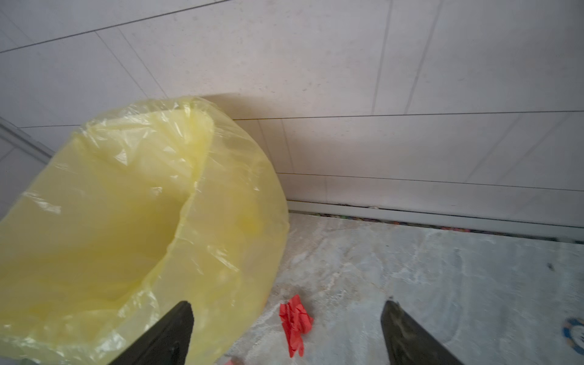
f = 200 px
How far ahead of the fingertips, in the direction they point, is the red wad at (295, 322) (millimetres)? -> About 137 millimetres.
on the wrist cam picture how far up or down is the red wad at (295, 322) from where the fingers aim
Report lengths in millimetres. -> 214 millimetres down.
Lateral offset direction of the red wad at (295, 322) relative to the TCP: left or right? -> Right.
